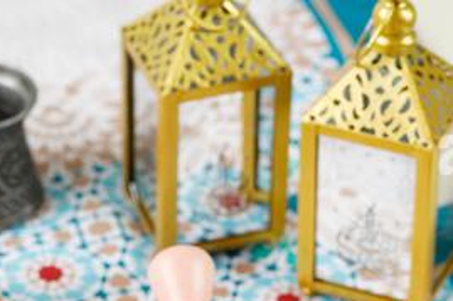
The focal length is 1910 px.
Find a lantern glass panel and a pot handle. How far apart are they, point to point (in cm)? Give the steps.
Lantern glass panel: at (364, 217), depth ≈ 102.0 cm
Pot handle: at (184, 295), depth ≈ 92.3 cm
Difference across the image ≈ 10.6 cm
Depth difference = 102.0 − 92.3 = 9.7 cm
Distance = √(difference across the image² + depth difference²) = √(10.6² + 9.7²) = 14.4 cm
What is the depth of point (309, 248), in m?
1.052
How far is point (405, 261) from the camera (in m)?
1.023
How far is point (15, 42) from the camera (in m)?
1.349
